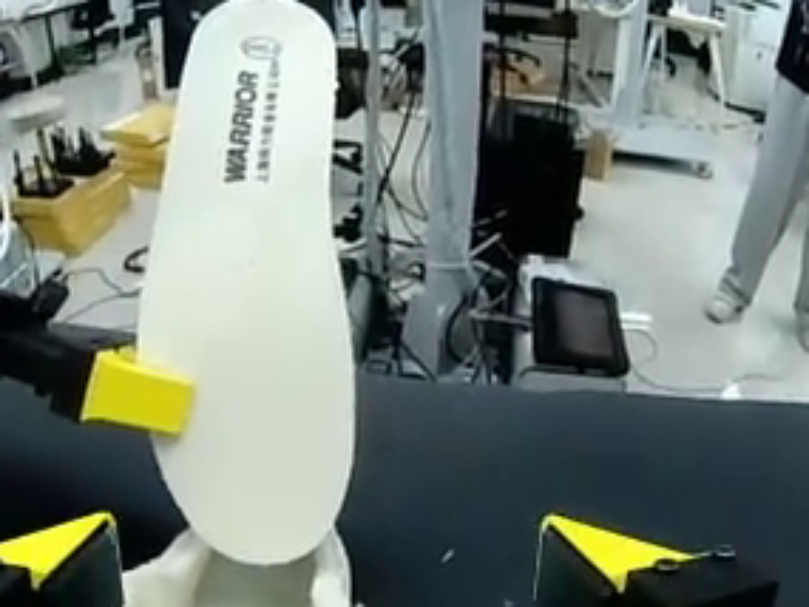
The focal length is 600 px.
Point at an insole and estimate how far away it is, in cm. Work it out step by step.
Position in the image: (242, 313)
Endpoints: (142, 288), (340, 275)
Size in the image = √((340 − 142)² + (288 − 275)²) = 198 px
Actual size ≈ 7.9 cm
Depth = focal length × actual size / size in the image = 600 × 7.9 / 198 = 23.9 cm
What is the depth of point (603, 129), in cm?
285.3
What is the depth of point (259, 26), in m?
0.248
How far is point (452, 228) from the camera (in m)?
1.160
